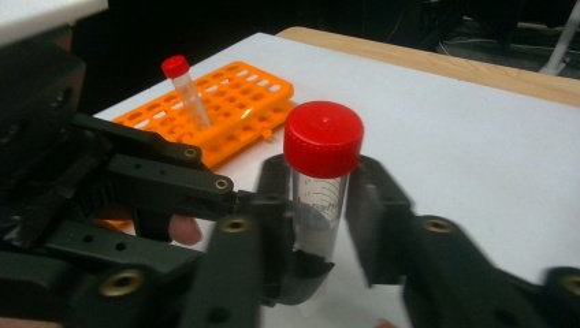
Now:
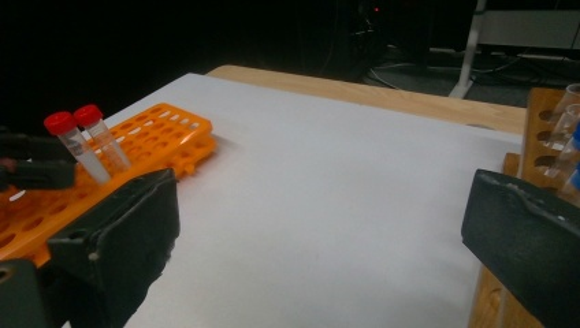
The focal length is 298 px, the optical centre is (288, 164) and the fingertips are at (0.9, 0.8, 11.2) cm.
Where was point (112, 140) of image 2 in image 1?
[195, 94]
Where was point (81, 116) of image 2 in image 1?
[170, 67]
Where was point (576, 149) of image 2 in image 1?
out of view
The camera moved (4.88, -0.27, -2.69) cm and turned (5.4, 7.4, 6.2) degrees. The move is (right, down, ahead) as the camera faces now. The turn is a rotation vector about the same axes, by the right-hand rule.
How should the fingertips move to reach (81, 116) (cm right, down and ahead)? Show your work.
Match in image 1: (170, 67)
Lens distortion: small
With the camera's turn undone = (170, 67) rotated by (-5.4, -7.4, -6.2) degrees = (118, 108)
Parallax in x = 118 - 81 = 37 px
Pixels from centre = 118 - 288 = -170 px
Depth = (focal length × move right - pixels from centre × move ahead) / parallax = (298 × 4.88 - (-170) × (-2.69)) / 37 = (1454.24 - 457.3) / 37 = 996.94 / 37 = 26.9 cm
Right of the camera ≈ -19.0 cm
Down from the camera ≈ -4.3 cm
From the fingertips = (right, down, depth) - fingertips = (-19.0, -4.3, 26.9) - (0.9, 0.8, 11.2) = (-19.9, -5.1, 15.7) cm
Would the fingertips close on that exact spot? no
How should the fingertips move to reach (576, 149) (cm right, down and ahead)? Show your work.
Match in image 1: out of view, so can't triangulate
Depth by eye ≈ 16.2 cm
Right of the camera = (x - centre x) × depth / focal length = (576 - 288) × 16.2 / 298 = 15.7 cm
Down from the camera = (y - centre y) × depth / focal length = (149 - 164) × 16.2 / 298 = -0.8 cm
From the fingertips = (right, down, depth) - fingertips = (15.7, -0.8, 16.2) - (0.9, 0.8, 11.2) = (14.8, -1.6, 5.0) cm
Would the fingertips close on that exact spot? no
